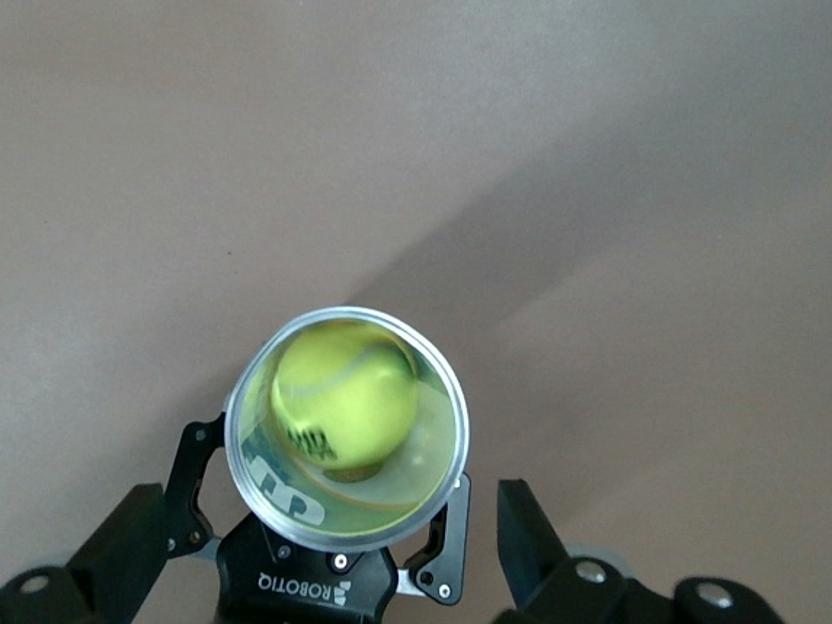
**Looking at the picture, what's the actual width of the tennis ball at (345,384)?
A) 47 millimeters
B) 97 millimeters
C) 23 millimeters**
A

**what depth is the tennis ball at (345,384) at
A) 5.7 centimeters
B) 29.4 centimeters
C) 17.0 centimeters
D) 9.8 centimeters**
C

